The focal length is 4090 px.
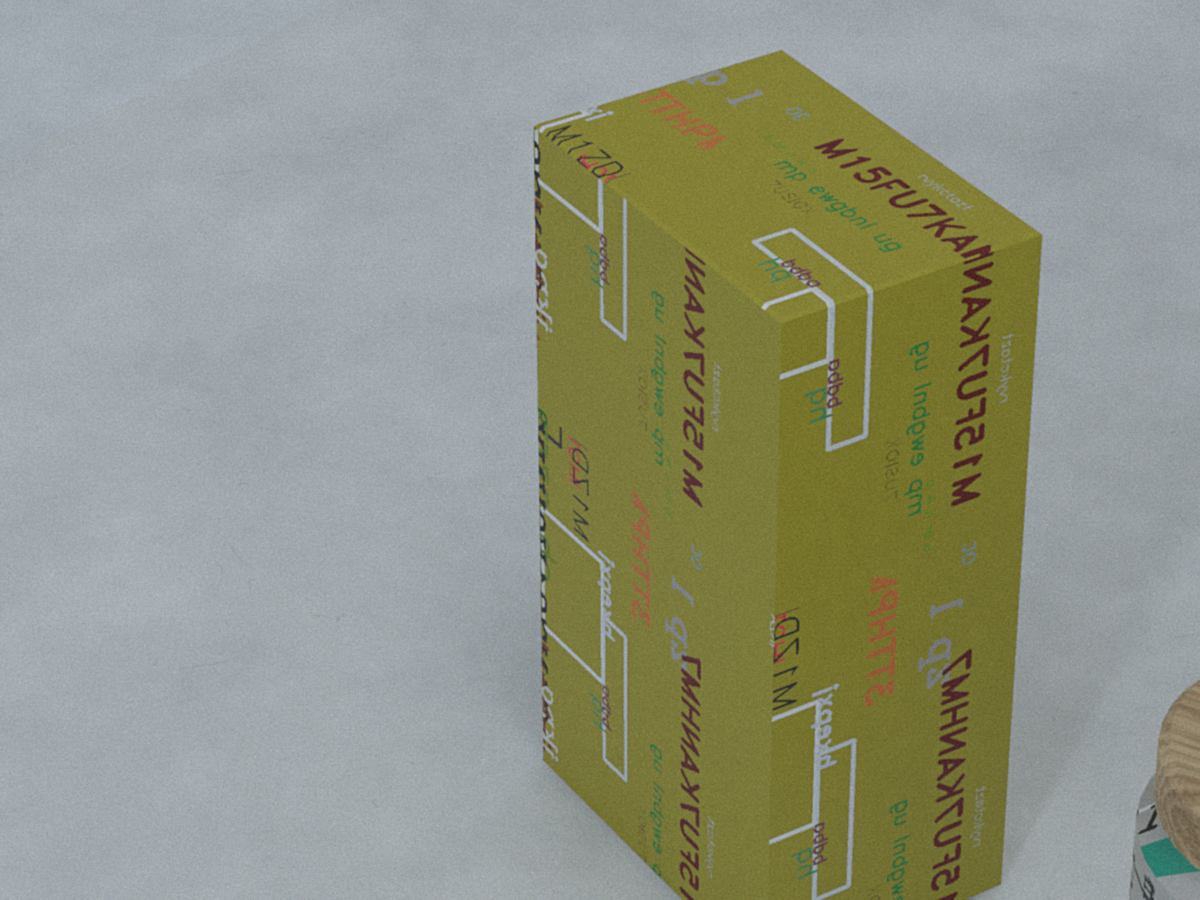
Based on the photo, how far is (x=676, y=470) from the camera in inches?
32.66

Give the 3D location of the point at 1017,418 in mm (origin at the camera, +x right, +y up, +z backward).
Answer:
(84, 6, -823)

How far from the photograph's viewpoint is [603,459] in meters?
0.857

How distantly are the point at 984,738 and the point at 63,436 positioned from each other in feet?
0.950

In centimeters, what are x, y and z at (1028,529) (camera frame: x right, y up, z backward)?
(10.6, -2.0, -100.7)

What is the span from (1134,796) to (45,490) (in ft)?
0.943

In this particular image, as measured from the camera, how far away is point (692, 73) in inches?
47.43

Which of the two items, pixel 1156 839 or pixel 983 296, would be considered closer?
pixel 1156 839

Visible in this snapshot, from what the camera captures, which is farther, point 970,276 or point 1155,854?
point 970,276

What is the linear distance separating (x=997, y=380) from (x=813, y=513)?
0.047 metres

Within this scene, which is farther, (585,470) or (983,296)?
(585,470)

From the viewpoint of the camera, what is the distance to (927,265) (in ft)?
2.592

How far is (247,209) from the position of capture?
113.9cm

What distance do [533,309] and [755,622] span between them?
0.288 meters

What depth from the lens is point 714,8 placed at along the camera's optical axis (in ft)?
4.066

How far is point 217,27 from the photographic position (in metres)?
2.557

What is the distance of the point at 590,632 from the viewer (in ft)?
2.911
